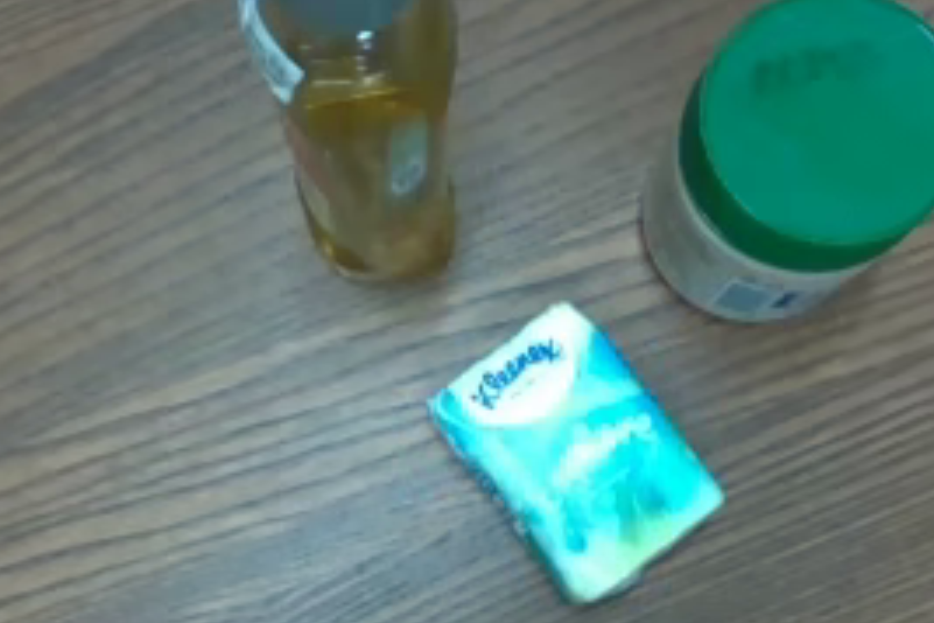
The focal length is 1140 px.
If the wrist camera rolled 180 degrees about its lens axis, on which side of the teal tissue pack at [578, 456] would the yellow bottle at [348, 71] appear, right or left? Right
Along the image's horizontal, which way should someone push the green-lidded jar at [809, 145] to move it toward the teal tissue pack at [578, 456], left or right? Left
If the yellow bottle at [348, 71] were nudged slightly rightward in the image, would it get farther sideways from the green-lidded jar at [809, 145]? No
